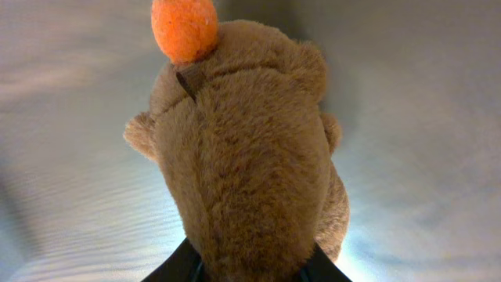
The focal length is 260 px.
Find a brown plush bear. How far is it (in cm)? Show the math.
Pixel: (236, 133)
Opposite edges: (200, 58), (313, 246)
Size in the image = √((313 - 200)² + (246 - 58)²) = 219 px
True size ≈ 6.5 cm
Depth = focal length · true size / size in the image = 260 · 6.5 / 219 = 7.7 cm
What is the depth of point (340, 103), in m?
0.17
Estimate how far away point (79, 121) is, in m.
0.20
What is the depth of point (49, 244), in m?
0.24
